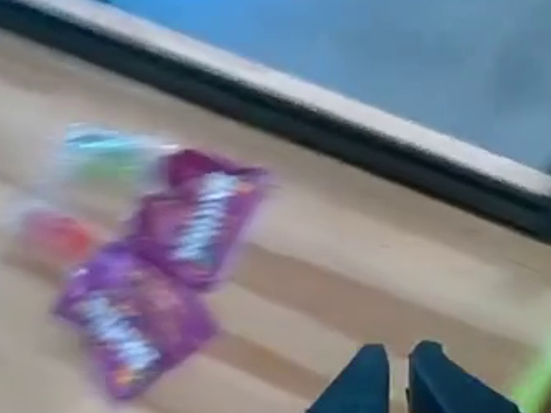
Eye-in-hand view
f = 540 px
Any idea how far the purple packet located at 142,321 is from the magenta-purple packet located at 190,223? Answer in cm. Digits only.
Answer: 6.3
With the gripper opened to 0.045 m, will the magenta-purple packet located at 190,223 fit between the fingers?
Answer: No.
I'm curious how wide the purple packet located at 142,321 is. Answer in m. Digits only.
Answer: 0.061
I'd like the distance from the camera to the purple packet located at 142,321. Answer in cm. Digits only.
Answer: 30.7
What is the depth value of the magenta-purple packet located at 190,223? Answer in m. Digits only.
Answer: 0.322
